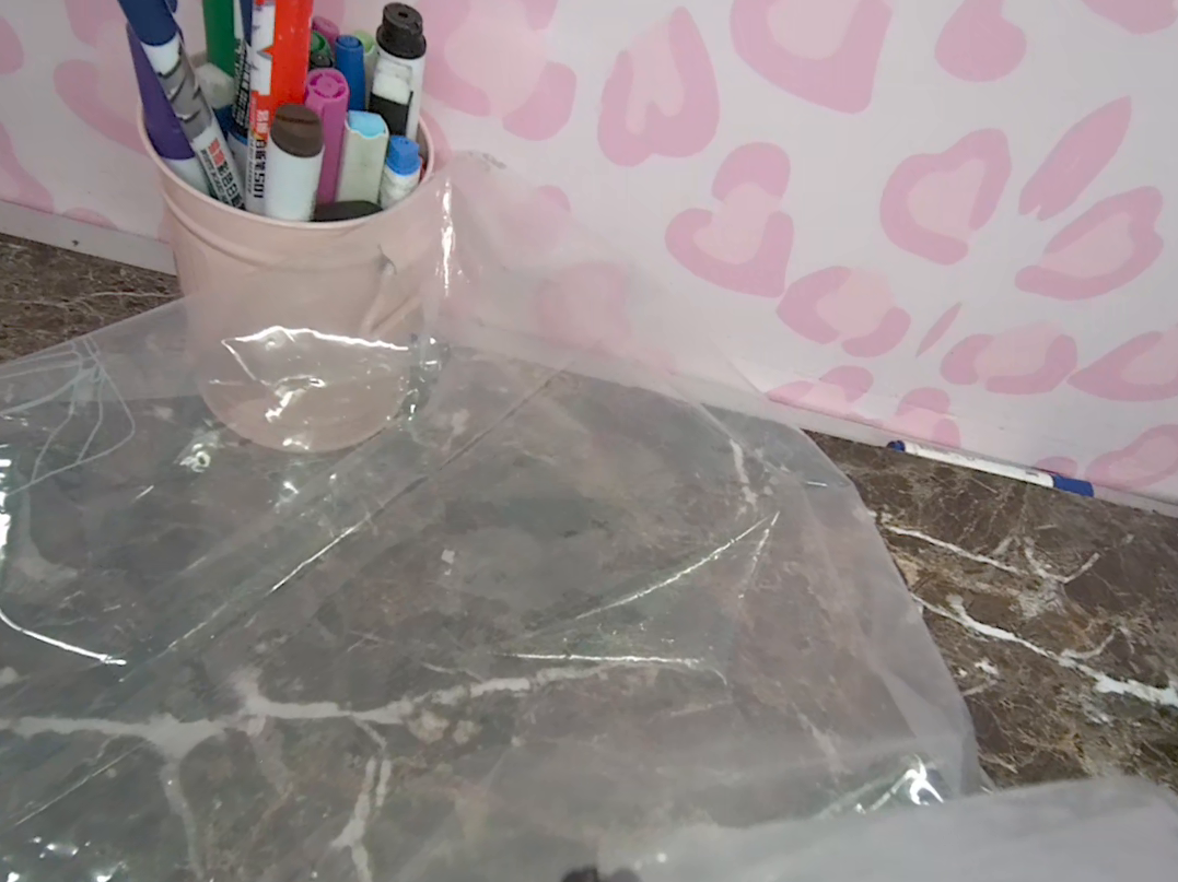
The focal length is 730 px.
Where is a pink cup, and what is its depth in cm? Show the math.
Pixel: (303, 300)
Edge pixels: (186, 302), (420, 288)
Apparent size = sqrt((420 - 186)^2 + (302 - 288)^2) = 234 px
True size ≈ 8.6 cm
Depth = focal length * true size / apparent size = 730 * 8.6 / 234 = 26.8 cm
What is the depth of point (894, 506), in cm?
41.2
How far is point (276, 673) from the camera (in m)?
0.271
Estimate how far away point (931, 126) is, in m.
0.327
